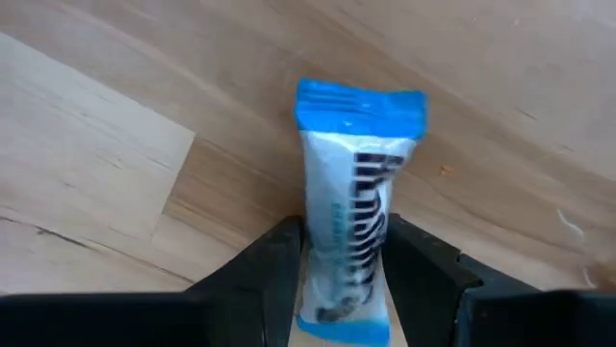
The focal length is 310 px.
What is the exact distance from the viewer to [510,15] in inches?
3.45

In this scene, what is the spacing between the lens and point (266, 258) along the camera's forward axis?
0.072 metres

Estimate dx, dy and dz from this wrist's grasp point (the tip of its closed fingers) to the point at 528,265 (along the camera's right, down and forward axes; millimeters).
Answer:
(65, 14, 1)

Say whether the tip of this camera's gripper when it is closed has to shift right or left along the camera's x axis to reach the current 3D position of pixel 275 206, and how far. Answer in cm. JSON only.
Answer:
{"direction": "left", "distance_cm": 2.3}

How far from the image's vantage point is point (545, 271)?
11.1 centimetres

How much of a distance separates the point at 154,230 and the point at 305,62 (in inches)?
2.85

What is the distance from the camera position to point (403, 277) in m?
0.084

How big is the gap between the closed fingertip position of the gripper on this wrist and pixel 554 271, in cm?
7.7

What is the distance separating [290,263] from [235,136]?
0.135 ft

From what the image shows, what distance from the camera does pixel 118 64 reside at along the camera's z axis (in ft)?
0.290

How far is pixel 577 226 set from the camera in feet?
0.348

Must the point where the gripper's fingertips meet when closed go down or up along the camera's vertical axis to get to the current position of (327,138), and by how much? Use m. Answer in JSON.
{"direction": "up", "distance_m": 0.027}

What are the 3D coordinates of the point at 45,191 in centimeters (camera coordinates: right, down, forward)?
(-8.5, 0.5, 9.8)

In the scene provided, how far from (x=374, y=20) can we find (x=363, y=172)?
43 millimetres

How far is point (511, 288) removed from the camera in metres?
0.059

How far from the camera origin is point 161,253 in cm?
10.5

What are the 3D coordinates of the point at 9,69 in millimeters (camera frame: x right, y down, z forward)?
(-87, -29, 88)

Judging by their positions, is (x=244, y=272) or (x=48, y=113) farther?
(x=48, y=113)

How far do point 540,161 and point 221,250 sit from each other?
0.108 metres

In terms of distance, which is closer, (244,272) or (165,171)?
(244,272)

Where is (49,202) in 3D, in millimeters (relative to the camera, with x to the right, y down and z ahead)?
(-85, 9, 99)

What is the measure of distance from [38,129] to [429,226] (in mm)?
126

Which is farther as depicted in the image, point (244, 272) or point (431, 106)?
point (431, 106)

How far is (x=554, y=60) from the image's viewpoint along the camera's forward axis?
0.299ft

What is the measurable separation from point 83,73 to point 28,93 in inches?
0.69
